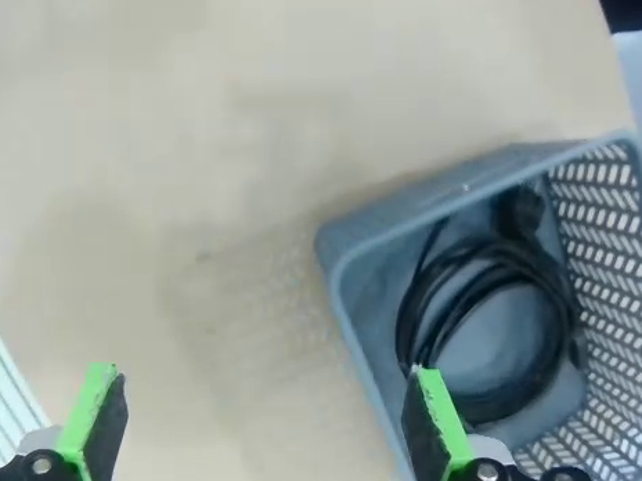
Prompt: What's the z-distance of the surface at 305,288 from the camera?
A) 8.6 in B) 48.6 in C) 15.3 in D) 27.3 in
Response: C) 15.3 in

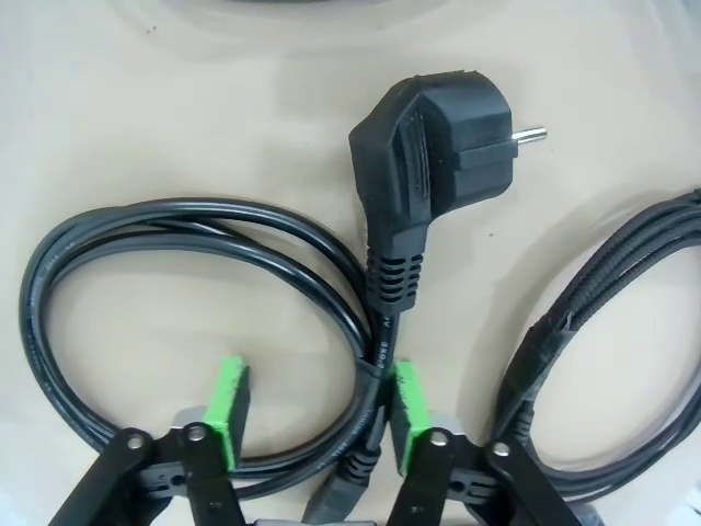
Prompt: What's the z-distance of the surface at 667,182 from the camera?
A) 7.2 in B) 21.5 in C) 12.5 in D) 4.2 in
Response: D) 4.2 in

